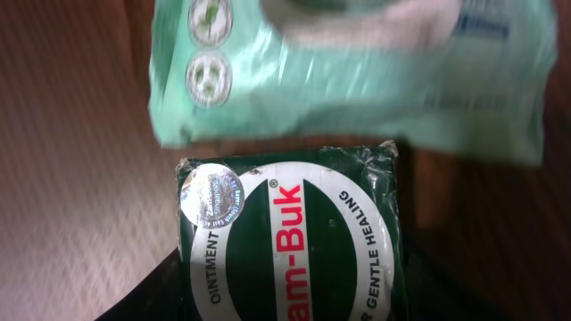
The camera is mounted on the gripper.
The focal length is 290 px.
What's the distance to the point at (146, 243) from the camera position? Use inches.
4.0
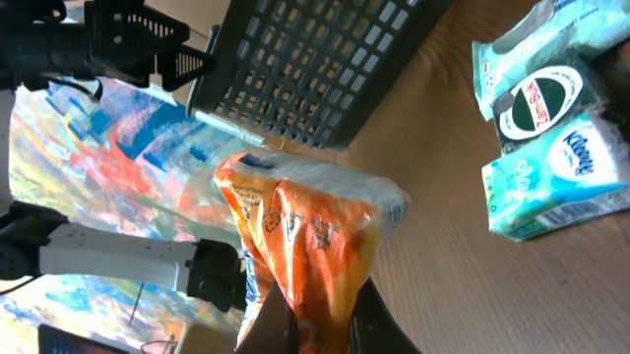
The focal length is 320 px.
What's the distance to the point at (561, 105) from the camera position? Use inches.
7.9
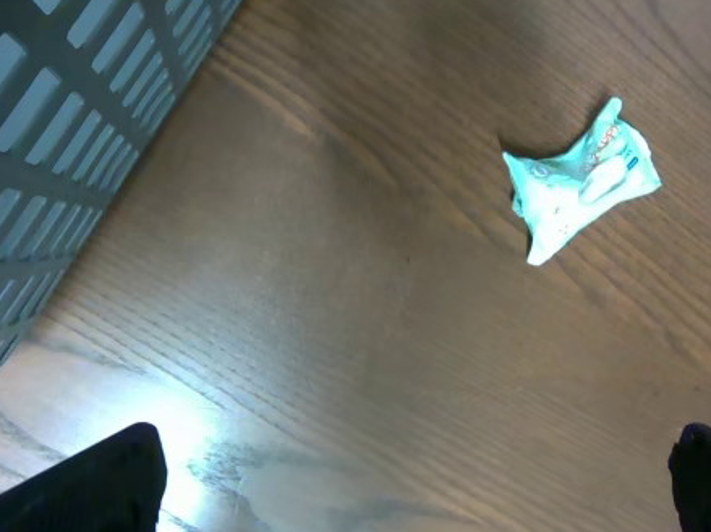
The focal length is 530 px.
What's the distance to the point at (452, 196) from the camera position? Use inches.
14.6
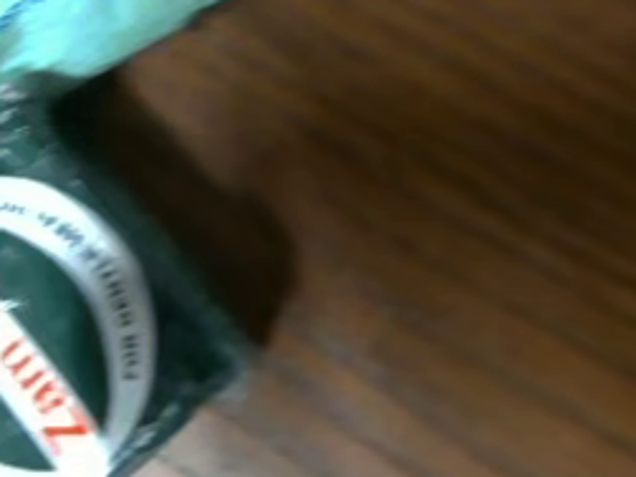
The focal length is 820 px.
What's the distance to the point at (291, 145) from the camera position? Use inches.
6.1
